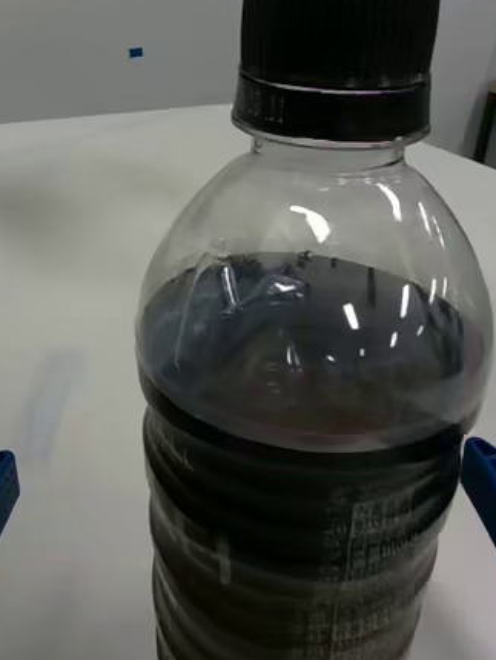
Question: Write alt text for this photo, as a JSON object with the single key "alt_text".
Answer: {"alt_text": "Close-up of a clear plastic bottle of dark liquid with a black cap, standing on a white table between two blue gripper tips."}

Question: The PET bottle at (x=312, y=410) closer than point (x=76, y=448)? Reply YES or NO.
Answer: YES

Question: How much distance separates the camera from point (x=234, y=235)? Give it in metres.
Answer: Point (x=234, y=235) sits about 0.095 m away.

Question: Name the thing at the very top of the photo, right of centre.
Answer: It is a black ridged screw cap.

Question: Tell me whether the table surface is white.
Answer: Yes, it's white.

